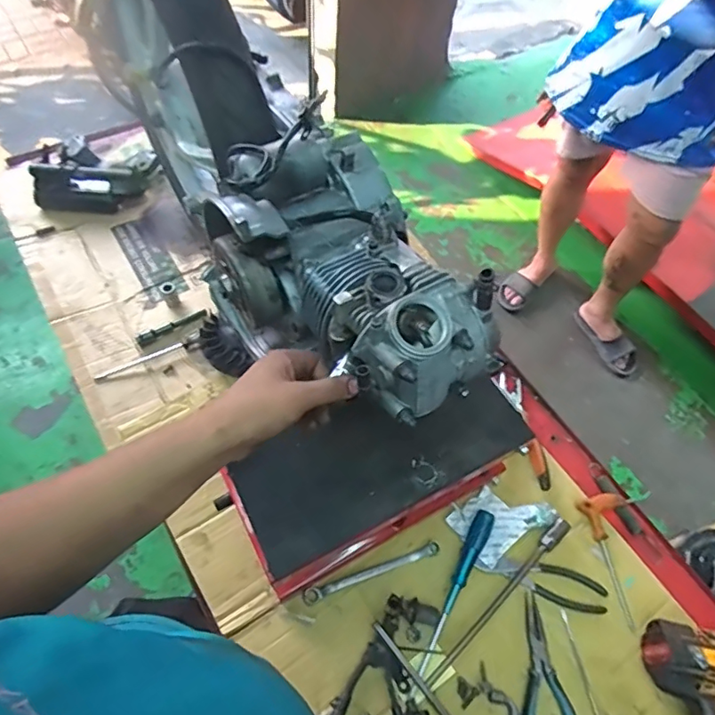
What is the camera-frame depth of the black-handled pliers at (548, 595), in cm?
72.2
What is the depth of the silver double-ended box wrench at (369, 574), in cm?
71.6
